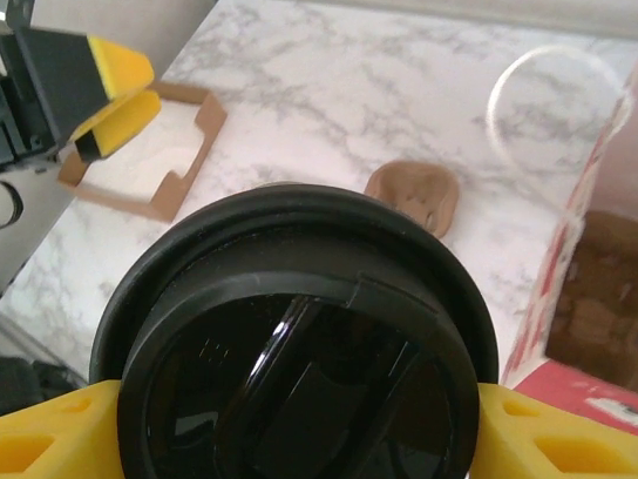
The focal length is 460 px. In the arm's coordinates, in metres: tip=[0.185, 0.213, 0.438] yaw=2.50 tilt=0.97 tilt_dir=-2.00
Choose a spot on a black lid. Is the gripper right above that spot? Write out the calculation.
Black lid: at (300, 380)
Going straight down, the gripper lands at: (295, 411)
Gap right in the image ~ 0.005 m
Gap up in the image ~ 0.004 m
Image right, in the arm's axes = (cos(yaw), sin(yaw)) = (cos(2.50), sin(2.50)) = (-0.801, 0.598)
Image up, in the arm's axes = (-sin(yaw), cos(yaw)) = (-0.598, -0.801)
Move = gap right * image right + gap up * image up = 0.005 * (-0.801, 0.598) + 0.004 * (-0.598, -0.801) = (-0.006, 0.000) m
Goal = tip + move = (0.185, 0.213) + (-0.006, 0.000) = (0.179, 0.213) m
Length of the move = sqrt((-0.006)**2 + 0.000**2) = 0.006 m
Lined up (within 0.02 m)? 0.006 < 0.02, so yes
